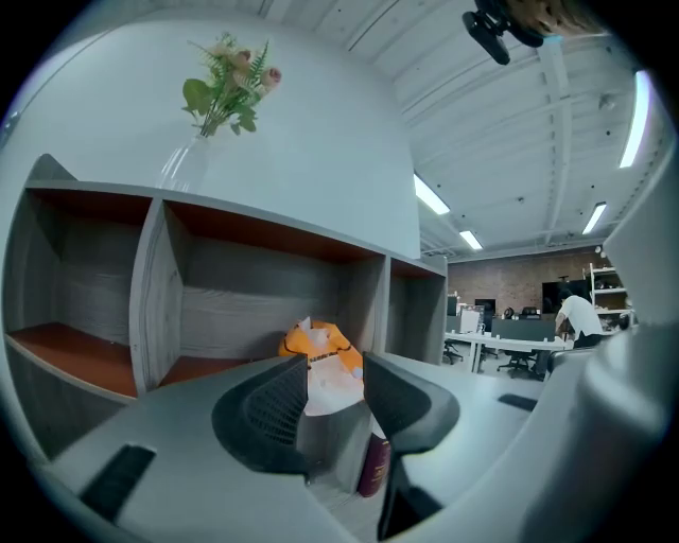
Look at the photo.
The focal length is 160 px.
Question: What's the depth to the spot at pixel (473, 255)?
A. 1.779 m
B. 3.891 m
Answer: B

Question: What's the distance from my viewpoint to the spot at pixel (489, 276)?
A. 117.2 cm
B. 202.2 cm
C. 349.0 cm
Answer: C

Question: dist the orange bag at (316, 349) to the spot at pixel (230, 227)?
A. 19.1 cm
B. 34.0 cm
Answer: A

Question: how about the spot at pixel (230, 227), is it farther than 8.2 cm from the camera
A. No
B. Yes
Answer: B

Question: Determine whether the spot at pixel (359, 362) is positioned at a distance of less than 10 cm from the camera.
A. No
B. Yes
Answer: A

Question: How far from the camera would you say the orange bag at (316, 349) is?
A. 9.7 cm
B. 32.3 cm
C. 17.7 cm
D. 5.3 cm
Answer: C

